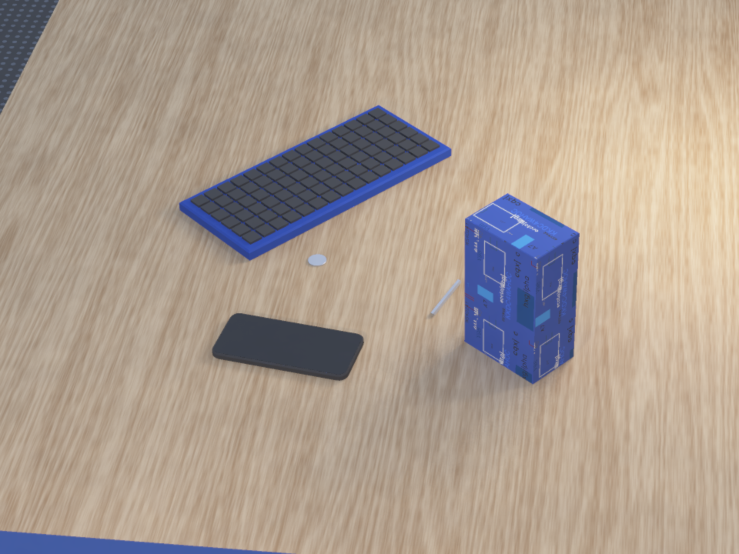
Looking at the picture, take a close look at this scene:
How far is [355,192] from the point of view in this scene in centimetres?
223.4

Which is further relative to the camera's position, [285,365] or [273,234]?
[273,234]

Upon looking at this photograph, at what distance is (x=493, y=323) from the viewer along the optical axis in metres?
1.986

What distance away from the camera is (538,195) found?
2.243 meters

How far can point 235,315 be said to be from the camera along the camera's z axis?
2071mm

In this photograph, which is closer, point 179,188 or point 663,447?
point 663,447

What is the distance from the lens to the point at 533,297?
1.917 m

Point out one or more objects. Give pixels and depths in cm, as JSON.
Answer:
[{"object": "box", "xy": [520, 287], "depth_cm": 192.4}, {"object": "coin", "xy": [317, 260], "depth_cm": 215.4}]

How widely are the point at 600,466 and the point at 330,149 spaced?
1.949 feet

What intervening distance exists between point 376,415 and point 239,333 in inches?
7.44

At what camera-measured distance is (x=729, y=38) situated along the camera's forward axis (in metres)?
2.506

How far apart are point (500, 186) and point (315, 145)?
22.6 centimetres

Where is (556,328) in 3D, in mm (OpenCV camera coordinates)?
(188, 51, 1967)

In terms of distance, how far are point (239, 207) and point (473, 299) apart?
348 millimetres

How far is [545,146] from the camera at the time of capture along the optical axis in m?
2.323

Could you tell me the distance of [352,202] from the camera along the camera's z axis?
7.309 ft

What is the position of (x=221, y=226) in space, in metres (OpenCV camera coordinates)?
(-0.165, -0.056, 2.189)

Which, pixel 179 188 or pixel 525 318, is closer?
pixel 525 318
